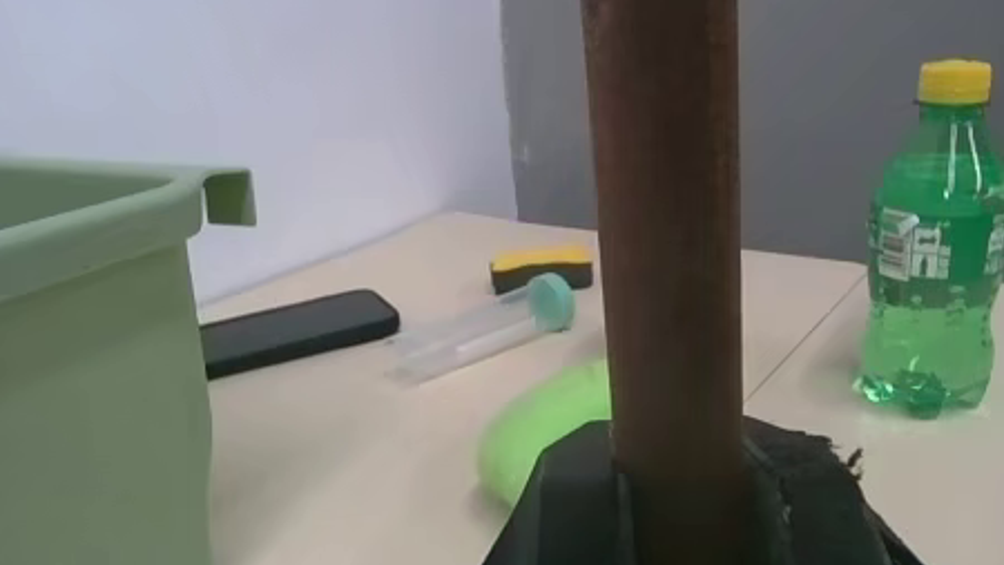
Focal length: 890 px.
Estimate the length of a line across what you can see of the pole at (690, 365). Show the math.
Physical span ≈ 1.2 cm
Endpoints: (609, 367), (741, 364)
Span in pixels = √((741 − 609)² + (367 − 364)²) = 132 px
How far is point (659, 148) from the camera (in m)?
0.070
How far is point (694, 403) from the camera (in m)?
0.077
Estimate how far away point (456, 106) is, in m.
0.813
